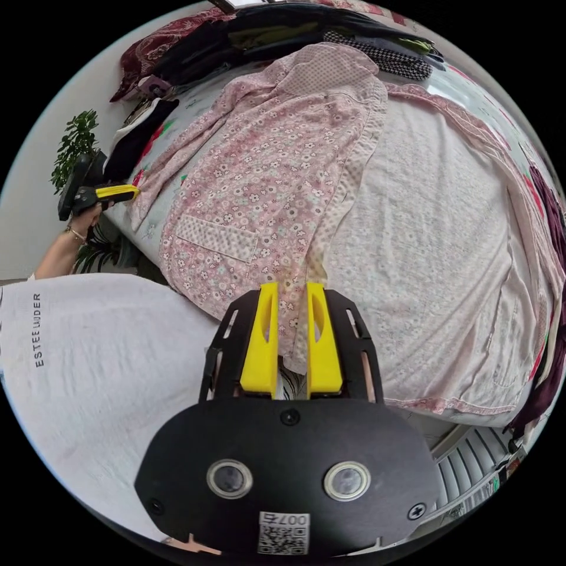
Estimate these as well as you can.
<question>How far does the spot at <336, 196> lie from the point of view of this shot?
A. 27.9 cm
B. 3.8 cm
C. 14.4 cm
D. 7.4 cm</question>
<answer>C.</answer>
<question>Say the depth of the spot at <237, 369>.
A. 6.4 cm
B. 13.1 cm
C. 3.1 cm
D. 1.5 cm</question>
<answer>A.</answer>
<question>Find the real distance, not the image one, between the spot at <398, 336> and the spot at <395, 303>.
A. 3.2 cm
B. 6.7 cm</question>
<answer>A.</answer>
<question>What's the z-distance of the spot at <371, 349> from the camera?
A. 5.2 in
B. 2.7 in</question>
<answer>B.</answer>
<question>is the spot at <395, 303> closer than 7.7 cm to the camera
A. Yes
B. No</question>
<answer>B.</answer>
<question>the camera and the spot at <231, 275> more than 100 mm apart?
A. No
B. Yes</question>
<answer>B.</answer>
